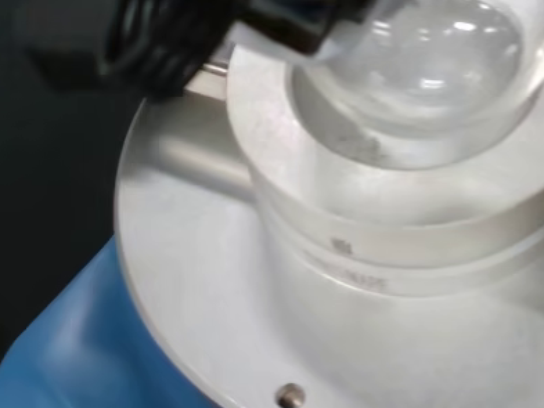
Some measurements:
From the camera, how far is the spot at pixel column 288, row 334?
173 millimeters
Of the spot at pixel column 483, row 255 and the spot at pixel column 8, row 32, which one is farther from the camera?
the spot at pixel column 8, row 32
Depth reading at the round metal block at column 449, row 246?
157 millimeters
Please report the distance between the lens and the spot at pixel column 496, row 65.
152 millimeters
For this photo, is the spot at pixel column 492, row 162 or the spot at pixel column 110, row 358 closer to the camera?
the spot at pixel column 492, row 162
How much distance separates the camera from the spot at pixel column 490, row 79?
153 millimeters
